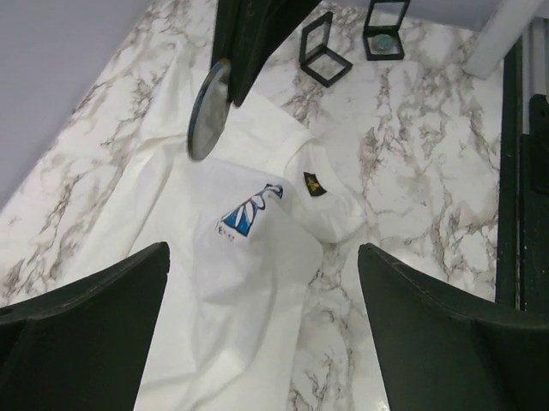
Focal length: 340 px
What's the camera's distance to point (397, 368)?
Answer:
The camera is 10.4 cm from point (397, 368).
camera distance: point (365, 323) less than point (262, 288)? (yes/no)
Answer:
no
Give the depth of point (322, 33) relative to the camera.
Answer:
59.8 cm.
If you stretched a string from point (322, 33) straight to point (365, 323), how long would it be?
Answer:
Close to 49.3 cm.
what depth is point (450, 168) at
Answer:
52.6 cm from the camera.
